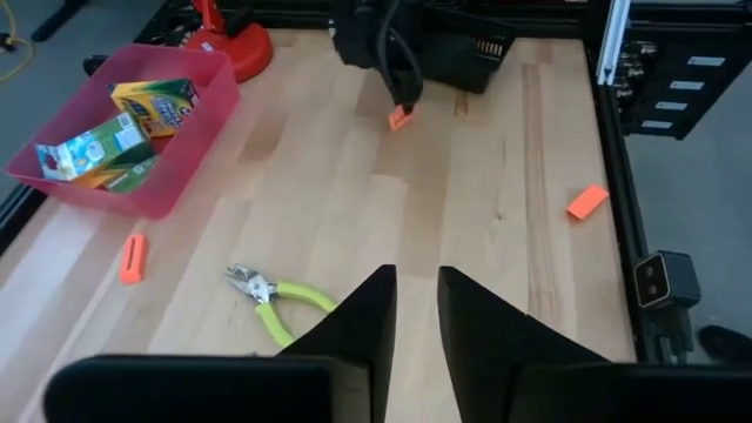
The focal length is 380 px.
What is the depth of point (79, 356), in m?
0.39
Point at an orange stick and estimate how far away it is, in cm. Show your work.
Position in the image: (136, 242)
Edges: (130, 284), (138, 234)
Size in pixels = √((138 - 130)² + (284 - 234)²) = 51 px
Real size ≈ 6.0 cm
Distance = focal length × real size / size in pixels = 380 × 6.0 / 51 = 44.7 cm
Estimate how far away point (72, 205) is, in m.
0.49
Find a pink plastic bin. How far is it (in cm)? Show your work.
Position in the image: (139, 62)
Edges: (79, 204), (176, 48)
Size in pixels = √((176 - 79)² + (204 - 48)²) = 184 px
Real size ≈ 25.7 cm
Distance = focal length × real size / size in pixels = 380 × 25.7 / 184 = 53.1 cm
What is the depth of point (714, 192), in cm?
139.3
